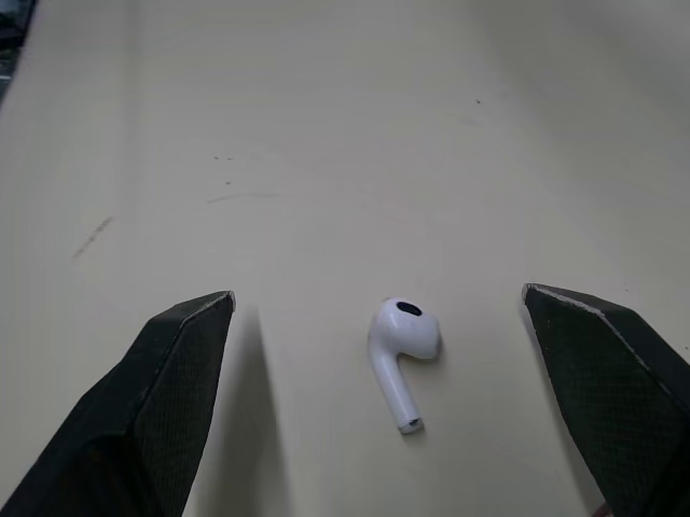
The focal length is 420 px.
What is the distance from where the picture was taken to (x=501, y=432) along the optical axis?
96mm

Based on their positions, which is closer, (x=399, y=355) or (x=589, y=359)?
(x=589, y=359)

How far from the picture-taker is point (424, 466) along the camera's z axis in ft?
0.31

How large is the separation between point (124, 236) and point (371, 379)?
0.282 ft

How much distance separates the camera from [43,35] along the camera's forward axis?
18.2 cm

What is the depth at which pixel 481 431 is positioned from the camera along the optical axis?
0.10m

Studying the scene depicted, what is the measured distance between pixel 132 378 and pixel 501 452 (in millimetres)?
77

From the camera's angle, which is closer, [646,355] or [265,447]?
[646,355]

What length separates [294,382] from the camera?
103 millimetres

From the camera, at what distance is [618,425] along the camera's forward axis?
6.8 cm

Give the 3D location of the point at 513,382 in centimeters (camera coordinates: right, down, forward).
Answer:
(3.9, 2.9, 10.0)

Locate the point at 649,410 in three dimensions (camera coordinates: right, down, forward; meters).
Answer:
(0.045, 0.022, 0.062)

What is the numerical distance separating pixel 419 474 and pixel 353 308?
0.137 feet

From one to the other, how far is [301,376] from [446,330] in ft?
0.12

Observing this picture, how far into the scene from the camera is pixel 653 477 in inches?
2.40

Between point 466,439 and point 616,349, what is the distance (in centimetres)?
4.1

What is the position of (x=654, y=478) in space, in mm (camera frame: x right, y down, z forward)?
(44, 31, 61)

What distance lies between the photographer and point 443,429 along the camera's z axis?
0.10 metres

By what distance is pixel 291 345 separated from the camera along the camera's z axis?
10.8 cm

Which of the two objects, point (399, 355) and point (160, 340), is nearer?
point (160, 340)

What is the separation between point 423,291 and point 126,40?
167 millimetres
